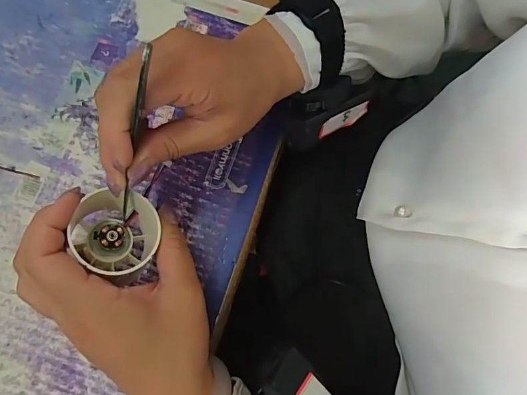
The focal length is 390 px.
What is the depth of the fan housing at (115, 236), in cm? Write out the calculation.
Opposite edges: (66, 233), (161, 233)
True size ≈ 5.8 cm
Size in pixels = 161 - 66 = 95 px
Distance from the camera = focal length * true size / size in pixels = 390 * 5.8 / 95 = 23.8 cm
